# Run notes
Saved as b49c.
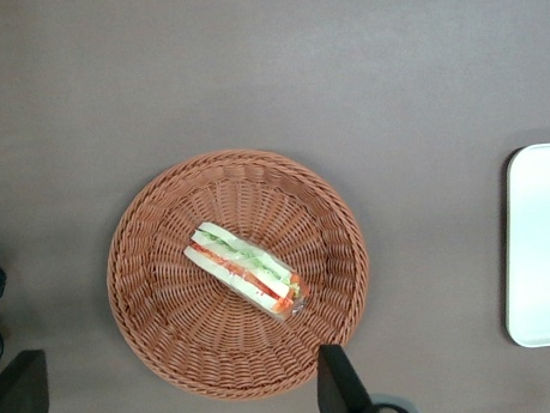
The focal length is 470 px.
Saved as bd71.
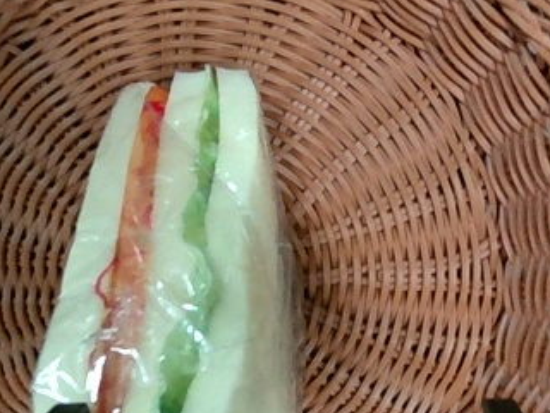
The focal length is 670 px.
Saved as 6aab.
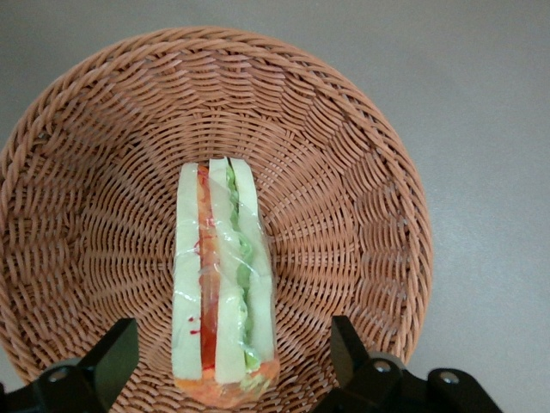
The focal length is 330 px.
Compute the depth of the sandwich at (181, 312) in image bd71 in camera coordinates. Estimated at 15.6 cm.
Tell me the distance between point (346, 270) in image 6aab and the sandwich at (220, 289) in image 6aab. 12.3 cm or so.
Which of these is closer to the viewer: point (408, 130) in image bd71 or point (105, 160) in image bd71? The closer one is point (105, 160) in image bd71.
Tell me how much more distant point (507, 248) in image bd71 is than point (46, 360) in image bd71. My estimate is 7.1 cm.
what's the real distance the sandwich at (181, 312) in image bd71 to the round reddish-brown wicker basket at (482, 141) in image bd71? They're about 12.8 cm apart.
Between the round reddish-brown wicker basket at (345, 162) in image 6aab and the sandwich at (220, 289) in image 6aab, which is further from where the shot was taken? Looks like the round reddish-brown wicker basket.
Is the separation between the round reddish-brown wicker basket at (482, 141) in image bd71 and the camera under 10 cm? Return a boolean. False
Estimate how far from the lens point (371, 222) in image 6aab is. Somewhere near 23.5 cm.
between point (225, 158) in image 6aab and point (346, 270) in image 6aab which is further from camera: That would be point (346, 270) in image 6aab.
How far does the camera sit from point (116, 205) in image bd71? 17.1 cm.
